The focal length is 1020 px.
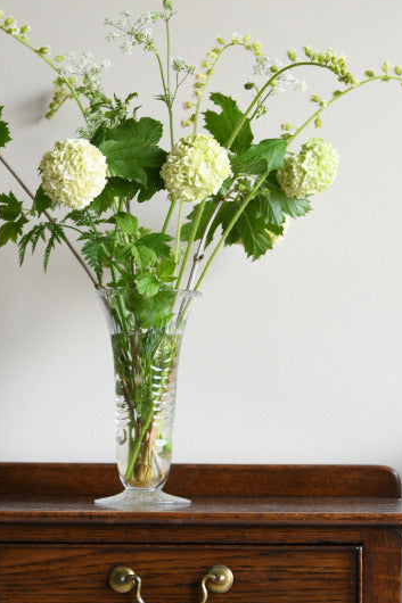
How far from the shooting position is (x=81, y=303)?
179 cm

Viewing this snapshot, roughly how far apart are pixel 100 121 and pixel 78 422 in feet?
1.76

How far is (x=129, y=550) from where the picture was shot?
133 cm

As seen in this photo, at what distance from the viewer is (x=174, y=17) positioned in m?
1.80

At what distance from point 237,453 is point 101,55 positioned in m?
0.74

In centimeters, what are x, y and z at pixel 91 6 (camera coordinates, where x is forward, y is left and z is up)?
(182, 20, 53)

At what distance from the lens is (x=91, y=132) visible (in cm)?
156

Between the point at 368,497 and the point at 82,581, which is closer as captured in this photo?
the point at 82,581

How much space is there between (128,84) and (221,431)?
25.0 inches

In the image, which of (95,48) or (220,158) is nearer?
(220,158)

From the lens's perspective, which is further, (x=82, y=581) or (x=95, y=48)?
(x=95, y=48)

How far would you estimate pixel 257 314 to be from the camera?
1.78 metres

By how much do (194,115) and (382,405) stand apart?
602 millimetres

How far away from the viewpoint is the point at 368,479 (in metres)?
1.67

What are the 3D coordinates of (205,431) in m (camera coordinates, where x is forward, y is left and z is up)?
(1.76, -0.01, -0.23)

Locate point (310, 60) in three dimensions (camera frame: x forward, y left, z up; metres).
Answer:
(1.62, -0.18, 0.39)

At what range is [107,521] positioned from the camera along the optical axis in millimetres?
1318

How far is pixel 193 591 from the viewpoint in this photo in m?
1.32

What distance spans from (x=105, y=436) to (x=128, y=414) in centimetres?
30

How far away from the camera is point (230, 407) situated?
177cm

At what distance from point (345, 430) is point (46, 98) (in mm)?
789
